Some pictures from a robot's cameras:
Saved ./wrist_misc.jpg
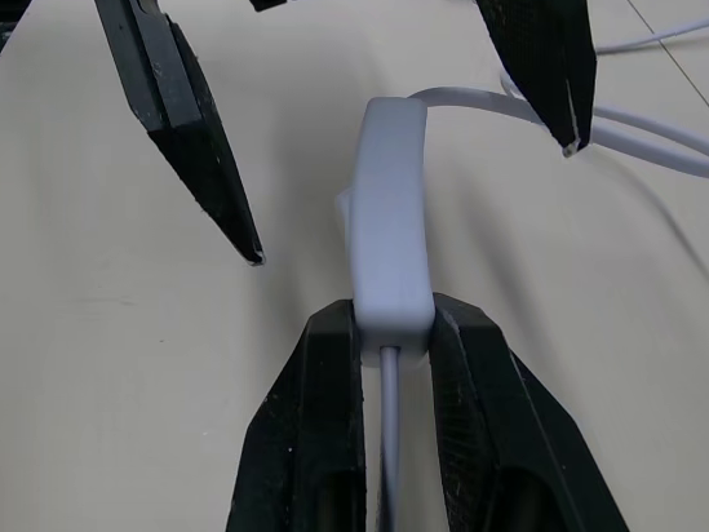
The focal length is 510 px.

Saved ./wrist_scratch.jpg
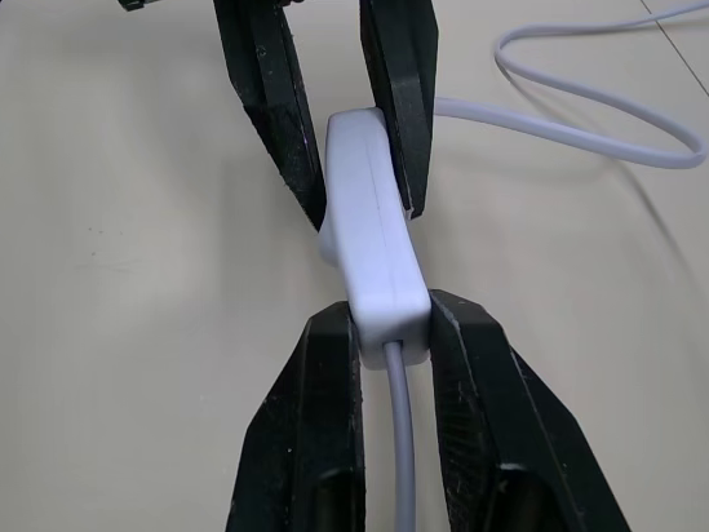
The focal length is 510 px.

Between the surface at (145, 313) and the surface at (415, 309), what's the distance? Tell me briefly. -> That's roughly 12.9 cm.
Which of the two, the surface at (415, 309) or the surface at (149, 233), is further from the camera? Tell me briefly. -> The surface at (149, 233) lies farther out.
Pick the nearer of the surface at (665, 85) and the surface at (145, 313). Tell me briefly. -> It's the surface at (145, 313).
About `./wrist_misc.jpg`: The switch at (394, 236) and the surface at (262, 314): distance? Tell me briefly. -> I get 10.9 cm.
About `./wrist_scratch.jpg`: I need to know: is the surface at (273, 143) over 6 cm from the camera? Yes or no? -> Yes.
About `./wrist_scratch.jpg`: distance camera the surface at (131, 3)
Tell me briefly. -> 12.8 cm.
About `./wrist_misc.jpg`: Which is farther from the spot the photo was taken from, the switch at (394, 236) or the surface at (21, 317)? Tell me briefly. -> My answer is the surface at (21, 317).
